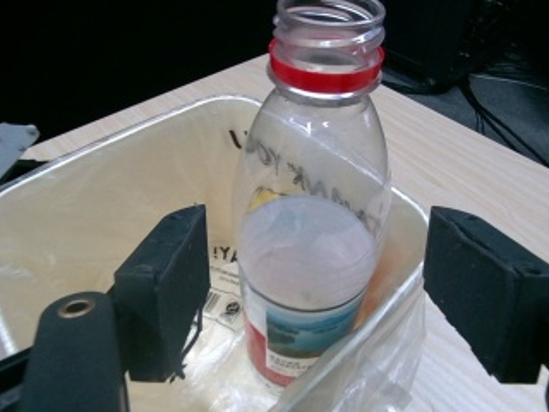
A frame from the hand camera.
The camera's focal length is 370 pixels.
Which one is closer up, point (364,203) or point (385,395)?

The nearer one is point (364,203).

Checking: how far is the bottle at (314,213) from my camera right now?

Estimated at 12.8 cm.

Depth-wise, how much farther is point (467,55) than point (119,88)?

Roughly 79.3 cm.

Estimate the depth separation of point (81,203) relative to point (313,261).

Around 6.5 cm, I think.

